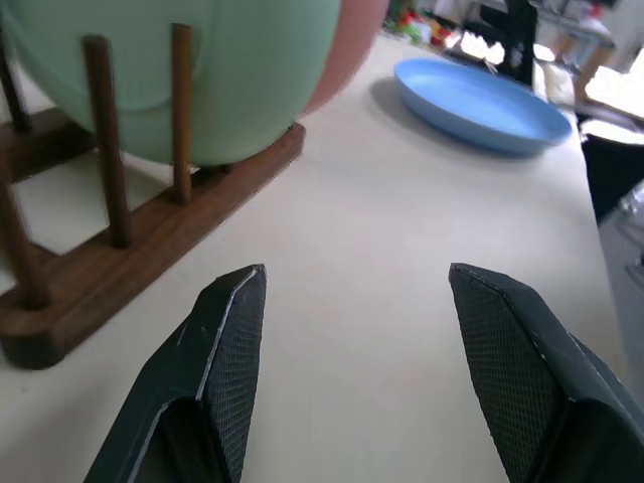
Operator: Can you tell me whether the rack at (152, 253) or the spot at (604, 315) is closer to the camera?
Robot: rack at (152, 253)
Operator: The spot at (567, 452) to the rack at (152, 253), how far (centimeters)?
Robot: 15.7
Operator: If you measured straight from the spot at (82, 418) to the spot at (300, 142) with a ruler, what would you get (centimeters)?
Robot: 20.8
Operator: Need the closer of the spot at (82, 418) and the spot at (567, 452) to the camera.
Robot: spot at (567, 452)
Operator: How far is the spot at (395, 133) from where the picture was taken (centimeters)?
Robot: 35.9
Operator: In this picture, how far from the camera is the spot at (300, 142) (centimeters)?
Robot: 27.9
